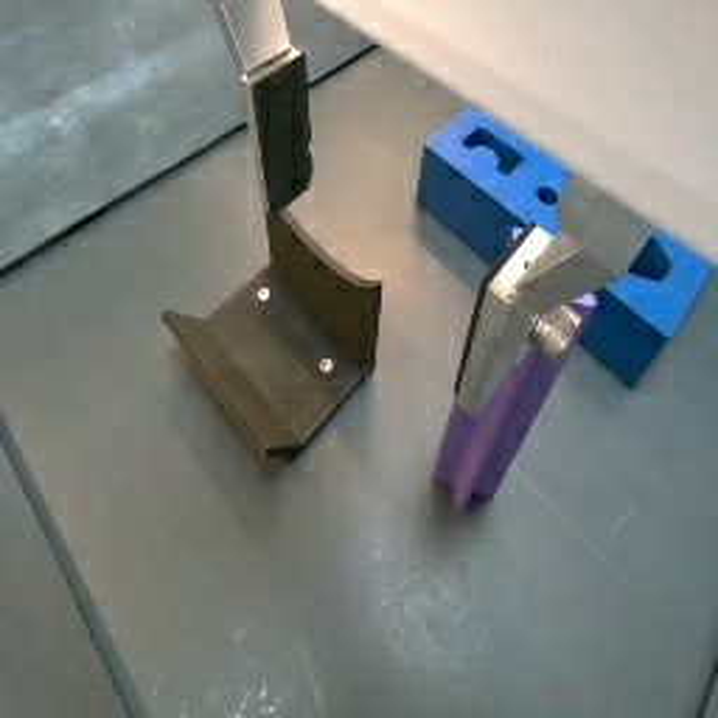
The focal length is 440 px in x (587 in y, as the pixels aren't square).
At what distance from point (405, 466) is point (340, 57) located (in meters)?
0.414

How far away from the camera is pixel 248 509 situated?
0.293 metres

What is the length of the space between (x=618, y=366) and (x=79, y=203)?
481 mm

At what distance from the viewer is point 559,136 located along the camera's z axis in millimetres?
70

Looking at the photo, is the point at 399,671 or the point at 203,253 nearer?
the point at 399,671

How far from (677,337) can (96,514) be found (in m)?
0.461

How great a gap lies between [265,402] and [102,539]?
0.123m

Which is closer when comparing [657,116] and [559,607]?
[657,116]

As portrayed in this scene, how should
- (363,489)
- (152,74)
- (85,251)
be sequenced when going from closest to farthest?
(363,489)
(85,251)
(152,74)

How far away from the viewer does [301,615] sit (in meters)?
0.264

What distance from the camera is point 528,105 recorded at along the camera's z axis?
72mm

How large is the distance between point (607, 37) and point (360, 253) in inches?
13.52

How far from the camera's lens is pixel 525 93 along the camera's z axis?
0.234 feet

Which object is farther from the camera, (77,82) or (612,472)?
(77,82)

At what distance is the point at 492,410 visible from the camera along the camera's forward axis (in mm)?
233

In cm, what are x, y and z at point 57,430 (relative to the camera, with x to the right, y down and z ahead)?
(-21.3, 3.9, 31.4)

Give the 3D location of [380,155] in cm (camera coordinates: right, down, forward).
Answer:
(3.1, -16.3, 46.7)

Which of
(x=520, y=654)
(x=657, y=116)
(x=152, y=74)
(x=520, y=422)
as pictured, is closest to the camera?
(x=657, y=116)

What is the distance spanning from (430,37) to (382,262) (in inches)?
12.53

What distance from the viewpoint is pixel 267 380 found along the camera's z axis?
0.330 meters

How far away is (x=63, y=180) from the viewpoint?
15.66 inches

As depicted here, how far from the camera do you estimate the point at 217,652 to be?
25.4 cm

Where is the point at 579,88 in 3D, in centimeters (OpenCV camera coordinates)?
(3.4, -3.1, 6.5)
